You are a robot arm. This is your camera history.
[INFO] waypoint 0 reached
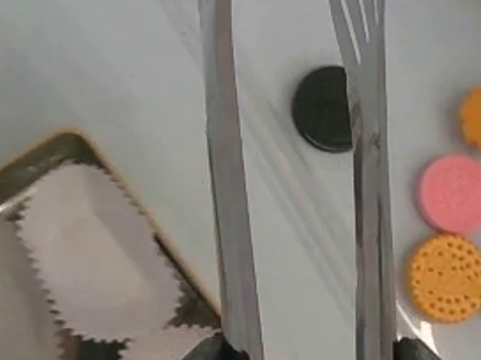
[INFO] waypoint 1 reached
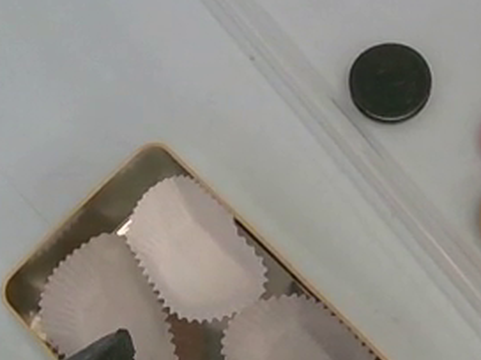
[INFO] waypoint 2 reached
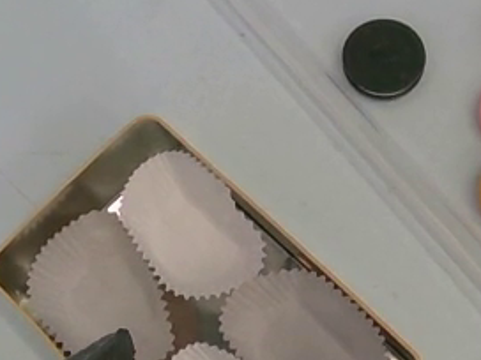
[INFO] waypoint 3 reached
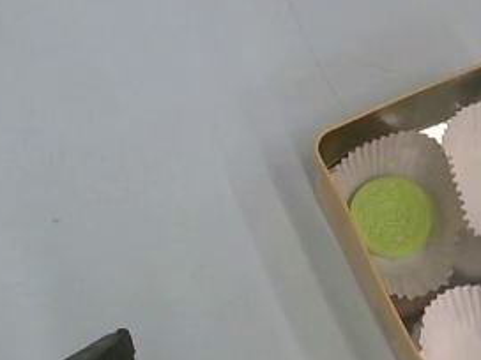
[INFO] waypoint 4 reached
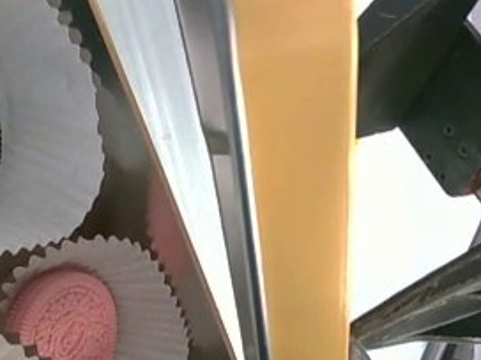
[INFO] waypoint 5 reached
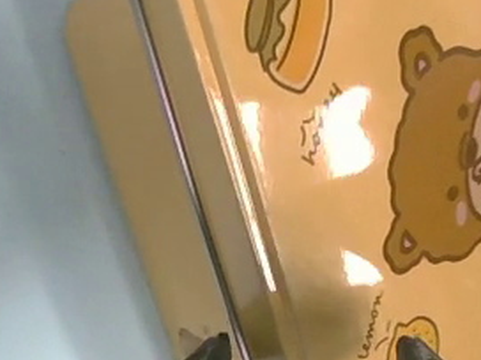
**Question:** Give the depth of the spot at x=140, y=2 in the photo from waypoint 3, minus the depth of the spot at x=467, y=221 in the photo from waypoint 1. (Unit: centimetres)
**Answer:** 8.7

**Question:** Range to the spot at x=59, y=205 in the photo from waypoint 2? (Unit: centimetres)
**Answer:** 36.4

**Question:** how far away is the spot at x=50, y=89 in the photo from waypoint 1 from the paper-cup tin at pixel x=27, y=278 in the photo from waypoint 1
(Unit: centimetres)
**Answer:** 13.6

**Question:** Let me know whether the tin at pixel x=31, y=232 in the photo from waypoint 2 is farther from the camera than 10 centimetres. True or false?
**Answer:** true

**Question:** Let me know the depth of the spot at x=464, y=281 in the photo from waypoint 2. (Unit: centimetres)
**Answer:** 34.8

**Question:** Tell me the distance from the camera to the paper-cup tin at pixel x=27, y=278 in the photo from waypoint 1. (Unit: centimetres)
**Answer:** 36.7

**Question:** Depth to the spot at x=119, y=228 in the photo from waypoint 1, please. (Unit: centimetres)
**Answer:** 38.5

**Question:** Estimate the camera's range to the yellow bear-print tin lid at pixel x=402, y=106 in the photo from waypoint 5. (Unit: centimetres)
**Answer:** 15.9

